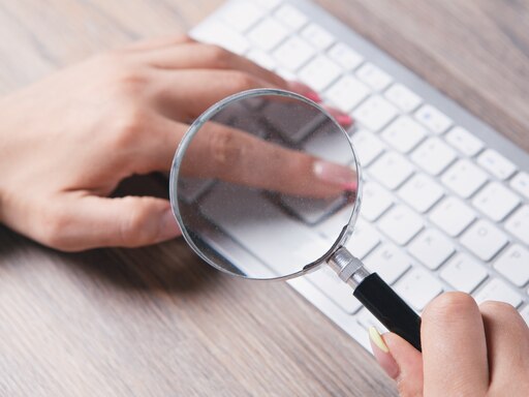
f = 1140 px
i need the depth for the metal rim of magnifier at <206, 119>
Approximately 44cm
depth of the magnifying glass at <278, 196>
Approximately 43cm
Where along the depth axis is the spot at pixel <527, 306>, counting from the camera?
Approximately 45cm
